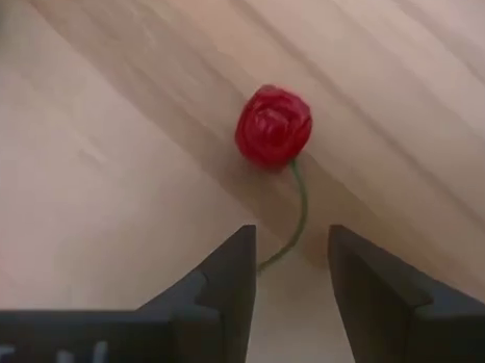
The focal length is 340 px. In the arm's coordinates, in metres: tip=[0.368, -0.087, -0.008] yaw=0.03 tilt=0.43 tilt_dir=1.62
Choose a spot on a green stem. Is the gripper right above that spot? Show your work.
Green stem: pixel (291, 243)
Going straight down, the gripper lands at: (296, 233)
Offset right in the image ≈ -0.002 m
Offset up in the image ≈ -0.003 m
Image right, in the arm's axes = (cos(yaw), sin(yaw)) = (cos(0.03), sin(0.03)) = (1.000, 0.030)
Image up, in the arm's axes = (-sin(yaw), cos(yaw)) = (-0.030, 1.000)
Move = offset right × image right + offset up × image up = -0.002 × (1.000, 0.030) + (-0.003) × (-0.030, 1.000) = (-0.002, -0.003) m
Target = tip + move = (0.368, -0.087) + (-0.002, -0.003) = (0.366, -0.090) m
Length of the move = √((-0.002)² + (-0.003)²) = 0.004 m
Lined up (within 0.02 m)? 0.004 < 0.02, so yes
